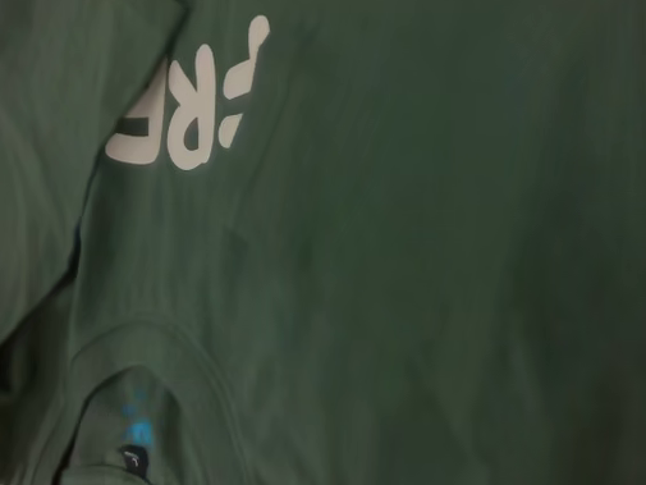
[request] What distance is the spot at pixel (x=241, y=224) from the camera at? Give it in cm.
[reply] Roughly 29.6 centimetres.
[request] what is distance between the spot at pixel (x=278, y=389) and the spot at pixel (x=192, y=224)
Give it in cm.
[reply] Close to 8.4 centimetres.
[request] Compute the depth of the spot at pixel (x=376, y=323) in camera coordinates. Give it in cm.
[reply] I'd estimate 24.2 centimetres.
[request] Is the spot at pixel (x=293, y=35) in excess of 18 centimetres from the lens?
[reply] Yes.
